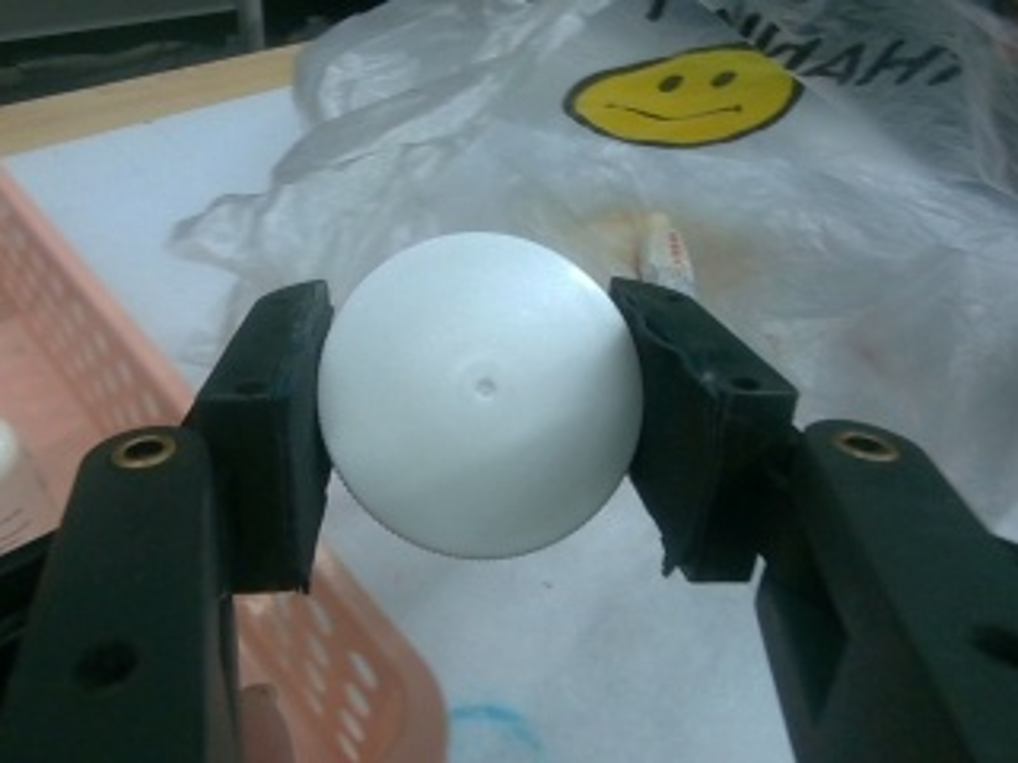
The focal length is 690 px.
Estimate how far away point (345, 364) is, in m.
0.080
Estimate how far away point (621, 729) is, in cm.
20.4
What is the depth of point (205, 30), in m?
1.745
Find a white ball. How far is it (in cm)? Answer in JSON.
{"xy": [481, 392], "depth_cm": 7.6}
